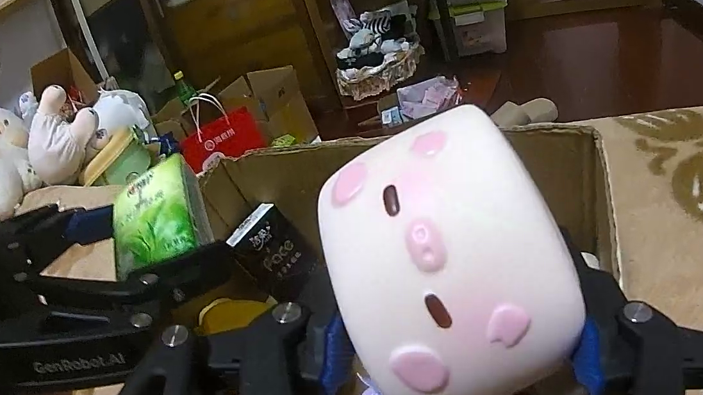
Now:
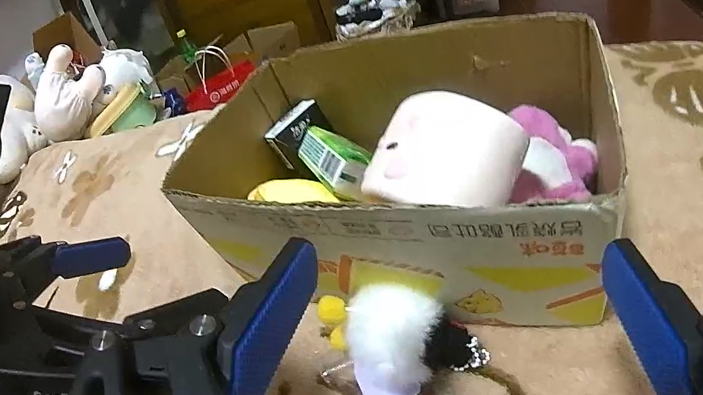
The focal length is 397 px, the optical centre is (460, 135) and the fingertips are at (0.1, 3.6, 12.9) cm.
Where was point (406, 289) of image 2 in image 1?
out of view
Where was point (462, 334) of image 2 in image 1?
out of view
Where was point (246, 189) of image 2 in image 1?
[202, 304]
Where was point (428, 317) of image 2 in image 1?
out of view
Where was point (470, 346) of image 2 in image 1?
out of view
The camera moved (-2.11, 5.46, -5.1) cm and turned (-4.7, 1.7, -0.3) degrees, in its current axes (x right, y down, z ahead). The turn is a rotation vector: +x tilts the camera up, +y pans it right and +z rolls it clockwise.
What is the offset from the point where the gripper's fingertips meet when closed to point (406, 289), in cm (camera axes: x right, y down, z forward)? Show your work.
Same point in image 1: out of view, so can't triangulate
Estimated depth ≈ 17.9 cm
Right of the camera ≈ -2.6 cm
Down from the camera ≈ 7.4 cm
From the fingertips = (right, down, depth) - fingertips = (-2.6, 7.4, 17.9) - (0.1, 3.6, 12.9) = (-2.7, 3.8, 5.0) cm
Would closing now pinch that exact spot? no
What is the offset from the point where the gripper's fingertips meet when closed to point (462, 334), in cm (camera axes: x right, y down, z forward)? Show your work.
Same point in image 1: out of view, so can't triangulate
Estimated depth ≈ 18.3 cm
Right of the camera ≈ 0.1 cm
Down from the camera ≈ 10.1 cm
From the fingertips = (right, down, depth) - fingertips = (0.1, 10.1, 18.3) - (0.1, 3.6, 12.9) = (0.0, 6.5, 5.4) cm
Would closing now pinch that exact spot? no
